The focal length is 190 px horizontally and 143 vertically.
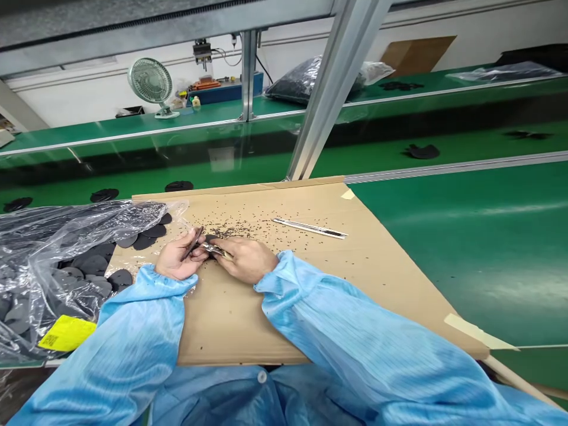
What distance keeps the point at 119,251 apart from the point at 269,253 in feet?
1.032

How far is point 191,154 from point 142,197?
104.9 centimetres

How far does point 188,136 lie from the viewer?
1121 mm

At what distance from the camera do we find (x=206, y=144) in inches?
50.15

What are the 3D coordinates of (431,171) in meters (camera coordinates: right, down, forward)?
(0.325, -0.134, 0.621)

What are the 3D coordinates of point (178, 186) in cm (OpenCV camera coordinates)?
(-29.5, -10.6, 48.2)

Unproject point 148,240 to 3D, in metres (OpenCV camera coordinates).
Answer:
(-0.287, 0.083, 0.339)

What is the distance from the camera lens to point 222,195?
46.8 cm

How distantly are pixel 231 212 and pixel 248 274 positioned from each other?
0.211 metres

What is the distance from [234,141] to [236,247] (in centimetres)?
152.8

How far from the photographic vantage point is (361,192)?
54.3 centimetres

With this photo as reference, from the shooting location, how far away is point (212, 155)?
1275 millimetres

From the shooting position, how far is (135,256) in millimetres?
309

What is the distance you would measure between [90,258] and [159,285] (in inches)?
8.59

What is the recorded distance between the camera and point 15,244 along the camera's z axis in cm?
21.4

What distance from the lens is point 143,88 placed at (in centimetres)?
70.7

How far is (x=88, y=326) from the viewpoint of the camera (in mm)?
196
